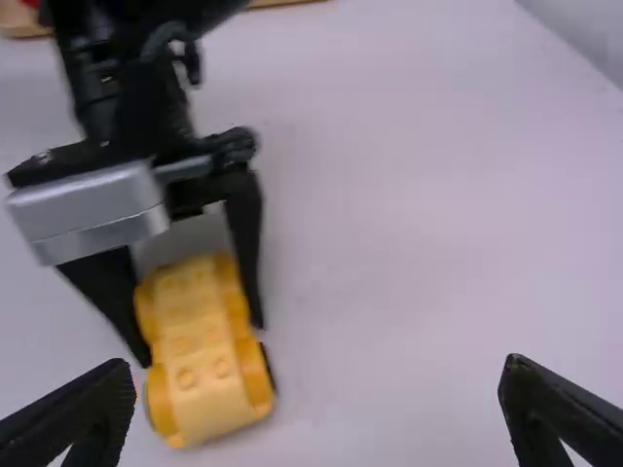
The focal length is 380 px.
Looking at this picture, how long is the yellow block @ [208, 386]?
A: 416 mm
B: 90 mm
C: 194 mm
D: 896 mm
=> B: 90 mm
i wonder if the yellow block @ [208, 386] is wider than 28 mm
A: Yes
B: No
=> A: Yes
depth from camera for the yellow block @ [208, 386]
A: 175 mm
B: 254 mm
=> A: 175 mm
